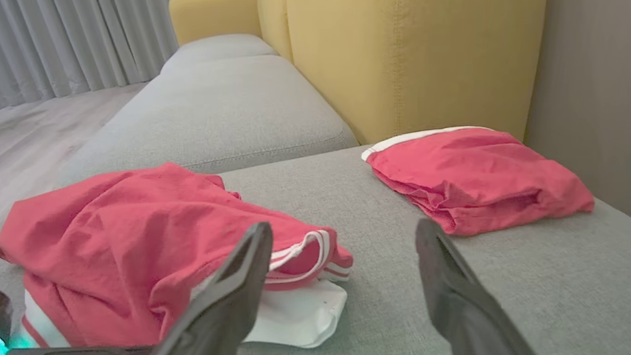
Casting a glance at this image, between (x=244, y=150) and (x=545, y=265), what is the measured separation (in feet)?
1.609

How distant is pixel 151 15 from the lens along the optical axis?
3227 mm

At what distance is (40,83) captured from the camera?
3.229 meters

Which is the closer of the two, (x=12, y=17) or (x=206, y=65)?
(x=206, y=65)

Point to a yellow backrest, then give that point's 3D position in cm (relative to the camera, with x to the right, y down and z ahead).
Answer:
(412, 21), at (15.1, -24.2, 56.4)

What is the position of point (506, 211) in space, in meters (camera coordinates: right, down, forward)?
(0.162, 0.028, 0.291)

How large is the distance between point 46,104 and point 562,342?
3.733 meters

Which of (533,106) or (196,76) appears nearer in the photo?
(533,106)

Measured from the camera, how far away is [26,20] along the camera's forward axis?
3030mm

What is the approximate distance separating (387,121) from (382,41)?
5.37 inches

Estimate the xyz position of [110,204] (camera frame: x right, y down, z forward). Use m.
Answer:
(-0.148, 0.020, 0.267)

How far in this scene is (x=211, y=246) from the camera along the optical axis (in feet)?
0.718

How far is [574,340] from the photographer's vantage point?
19.5 cm

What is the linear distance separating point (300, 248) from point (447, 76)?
1.665 ft

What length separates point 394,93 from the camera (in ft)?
2.044

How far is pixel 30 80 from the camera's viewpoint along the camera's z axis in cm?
320.1

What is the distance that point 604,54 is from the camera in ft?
1.738

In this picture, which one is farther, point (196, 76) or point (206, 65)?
point (206, 65)
